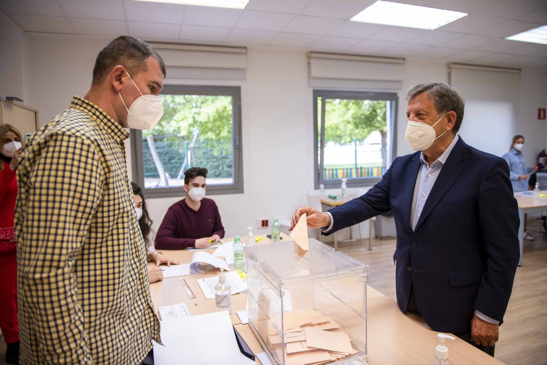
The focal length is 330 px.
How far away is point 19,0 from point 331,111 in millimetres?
3998

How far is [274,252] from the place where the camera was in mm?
1286

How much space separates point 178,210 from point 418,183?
2.12 meters

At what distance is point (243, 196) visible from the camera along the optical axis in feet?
15.9

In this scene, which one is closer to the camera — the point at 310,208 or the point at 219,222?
the point at 310,208

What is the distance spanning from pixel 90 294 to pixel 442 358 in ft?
2.93

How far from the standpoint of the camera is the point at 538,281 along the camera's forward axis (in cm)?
362

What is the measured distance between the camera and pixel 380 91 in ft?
17.8

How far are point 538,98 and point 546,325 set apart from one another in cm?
582

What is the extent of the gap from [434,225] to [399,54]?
4.73 meters

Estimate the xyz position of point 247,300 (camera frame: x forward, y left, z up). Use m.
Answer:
(1.52, 0.12, -0.54)

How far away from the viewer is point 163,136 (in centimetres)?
452

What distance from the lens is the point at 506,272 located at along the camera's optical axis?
4.05 ft

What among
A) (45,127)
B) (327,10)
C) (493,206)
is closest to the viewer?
(45,127)

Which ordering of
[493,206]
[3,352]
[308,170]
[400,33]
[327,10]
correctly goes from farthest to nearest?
[308,170] > [400,33] > [327,10] > [3,352] > [493,206]

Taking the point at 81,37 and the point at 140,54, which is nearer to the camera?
the point at 140,54

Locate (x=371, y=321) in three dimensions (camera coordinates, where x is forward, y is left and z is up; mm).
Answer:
(1349, -398, -567)

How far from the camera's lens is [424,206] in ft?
4.46

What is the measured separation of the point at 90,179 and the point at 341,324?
91cm

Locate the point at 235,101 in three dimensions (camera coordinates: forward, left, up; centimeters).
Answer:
(468, 54, 115)

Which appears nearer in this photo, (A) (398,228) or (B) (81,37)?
(A) (398,228)

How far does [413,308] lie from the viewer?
1.42m

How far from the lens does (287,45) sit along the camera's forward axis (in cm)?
463
